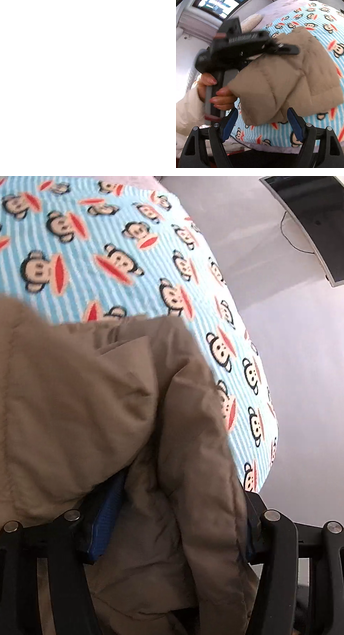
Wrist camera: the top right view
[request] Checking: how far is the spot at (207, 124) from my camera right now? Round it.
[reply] 4 in, roughly.
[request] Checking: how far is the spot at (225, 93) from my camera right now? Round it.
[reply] 4 in, roughly.
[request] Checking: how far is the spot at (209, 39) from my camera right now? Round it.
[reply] 65 in, roughly.
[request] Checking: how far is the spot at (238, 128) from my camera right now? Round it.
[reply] 13 in, roughly.
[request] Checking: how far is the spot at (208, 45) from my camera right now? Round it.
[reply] 70 in, roughly.
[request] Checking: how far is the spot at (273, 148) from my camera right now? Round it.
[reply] 7 in, roughly.
